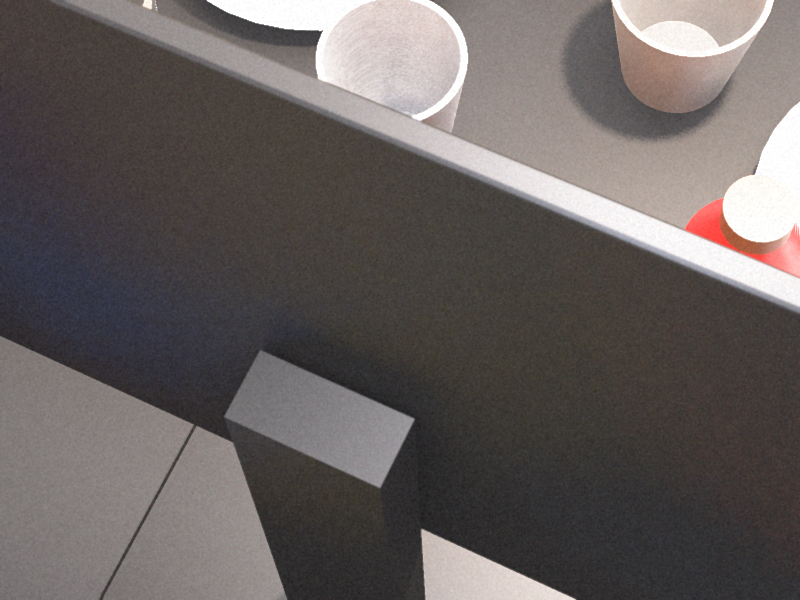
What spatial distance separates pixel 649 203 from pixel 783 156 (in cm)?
6.9

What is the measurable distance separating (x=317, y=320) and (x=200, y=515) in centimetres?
32.7

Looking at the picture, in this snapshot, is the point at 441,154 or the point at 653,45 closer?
the point at 441,154

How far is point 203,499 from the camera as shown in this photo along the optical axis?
87.0 cm

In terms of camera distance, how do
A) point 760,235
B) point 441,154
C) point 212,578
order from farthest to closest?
point 212,578, point 760,235, point 441,154

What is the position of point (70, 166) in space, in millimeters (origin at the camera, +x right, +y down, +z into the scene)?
(-94, -38, 540)

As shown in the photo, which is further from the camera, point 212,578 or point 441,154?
point 212,578

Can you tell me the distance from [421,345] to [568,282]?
0.095 metres

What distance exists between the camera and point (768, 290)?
0.410m

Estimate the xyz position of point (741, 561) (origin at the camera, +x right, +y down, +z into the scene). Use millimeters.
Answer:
(105, 80, 579)

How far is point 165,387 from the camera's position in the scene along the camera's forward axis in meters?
0.710

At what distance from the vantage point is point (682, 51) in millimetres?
877

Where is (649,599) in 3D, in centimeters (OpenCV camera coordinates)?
(8.8, 10.5, 66.3)

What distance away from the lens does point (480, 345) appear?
0.516m

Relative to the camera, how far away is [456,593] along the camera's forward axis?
85.0cm

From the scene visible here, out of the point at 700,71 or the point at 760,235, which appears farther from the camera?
the point at 700,71

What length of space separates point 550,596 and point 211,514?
159mm

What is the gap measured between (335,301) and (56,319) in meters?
0.190

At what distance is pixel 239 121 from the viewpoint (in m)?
0.456

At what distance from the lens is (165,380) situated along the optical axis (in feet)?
2.298

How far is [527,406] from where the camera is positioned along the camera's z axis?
543 mm

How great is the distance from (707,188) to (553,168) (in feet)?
0.251

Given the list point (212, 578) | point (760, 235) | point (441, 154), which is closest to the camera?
point (441, 154)
